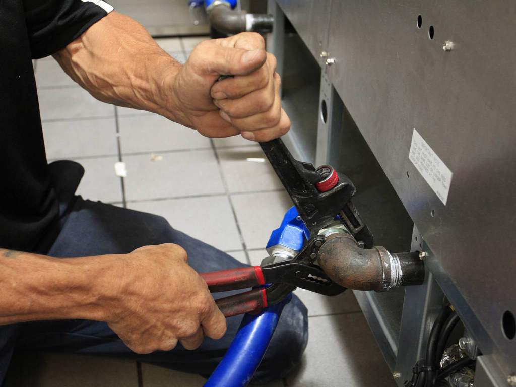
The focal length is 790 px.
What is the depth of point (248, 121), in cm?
73.0
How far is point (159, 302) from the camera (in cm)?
76.5
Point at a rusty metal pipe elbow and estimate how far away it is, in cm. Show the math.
Position in the image: (368, 265)
Endpoints: (318, 255), (424, 276)
Size in the image = √((424 − 318)² + (276 − 255)²) = 108 px
True size ≈ 10.4 cm
Depth = focal length × true size / size in the image = 790 × 10.4 / 108 = 76.1 cm
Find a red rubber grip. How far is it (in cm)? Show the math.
Position in the image: (234, 278)
Endpoints: (204, 280), (262, 276)
Size in the image = √((262 − 204)² + (280 − 276)²) = 58 px
True size ≈ 6.1 cm
Depth = focal length × true size / size in the image = 790 × 6.1 / 58 = 83.1 cm
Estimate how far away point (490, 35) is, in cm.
62.2
